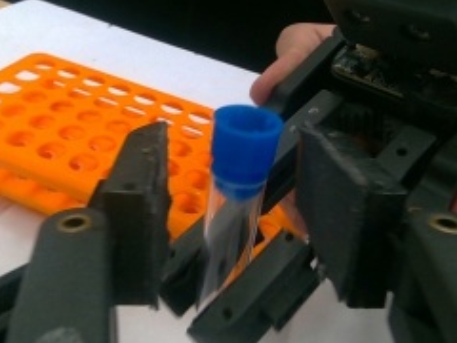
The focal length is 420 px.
How wide is the blue cap @ (240, 155), so I know how far to open the claw? around 1.7 cm
